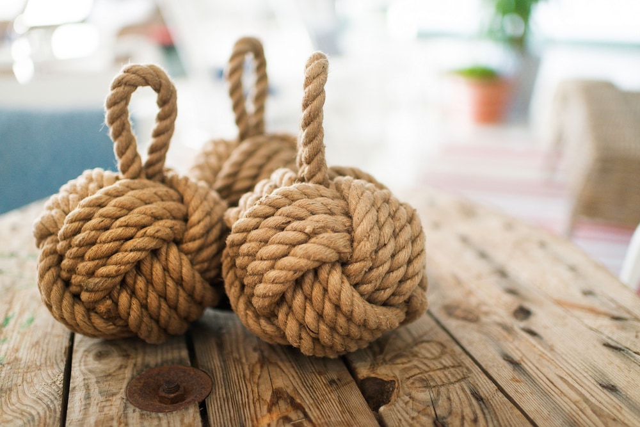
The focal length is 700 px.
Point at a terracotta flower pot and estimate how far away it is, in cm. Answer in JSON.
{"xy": [482, 98], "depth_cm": 260.3}
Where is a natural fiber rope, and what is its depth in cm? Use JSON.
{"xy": [322, 249], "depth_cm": 47.8}
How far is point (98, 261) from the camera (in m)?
0.496
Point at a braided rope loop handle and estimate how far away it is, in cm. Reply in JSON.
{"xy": [313, 123], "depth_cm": 50.2}
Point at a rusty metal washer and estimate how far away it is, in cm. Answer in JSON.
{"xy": [169, 388], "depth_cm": 48.9}
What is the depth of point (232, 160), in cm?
61.9
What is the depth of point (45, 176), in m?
1.030
